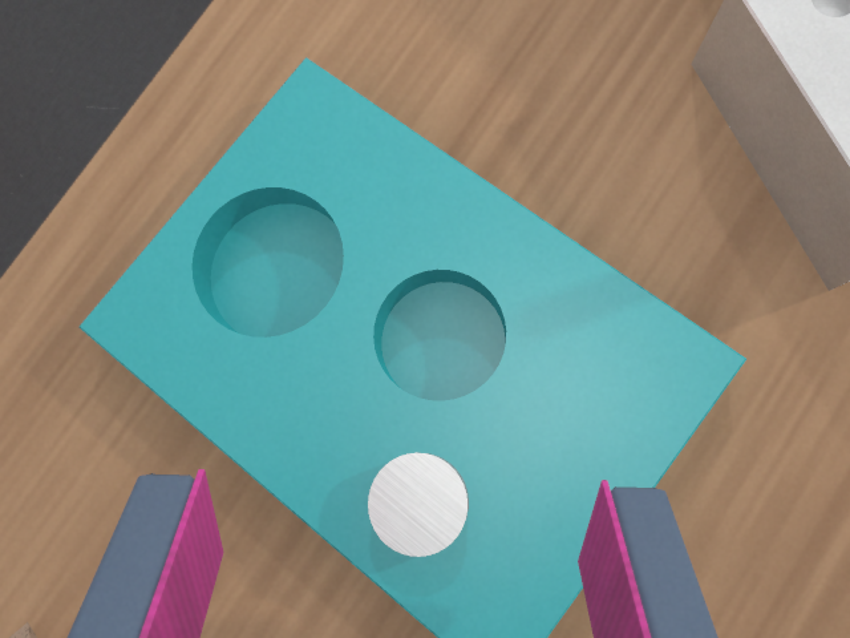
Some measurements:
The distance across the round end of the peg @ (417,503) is 0.021 metres.
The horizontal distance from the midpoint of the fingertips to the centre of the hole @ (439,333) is 0.039 metres.
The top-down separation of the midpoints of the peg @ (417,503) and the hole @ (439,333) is 0.038 metres.
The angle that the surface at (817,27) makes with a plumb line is 90 deg.
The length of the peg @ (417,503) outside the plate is 0.007 metres.
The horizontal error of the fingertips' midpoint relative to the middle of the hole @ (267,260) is 0.069 metres.
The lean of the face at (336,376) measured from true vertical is 90 deg.
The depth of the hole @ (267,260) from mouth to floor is 0.011 metres.
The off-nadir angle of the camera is 13 deg.
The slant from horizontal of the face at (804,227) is 90 deg.
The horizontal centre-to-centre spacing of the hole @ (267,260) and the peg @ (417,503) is 0.068 metres.
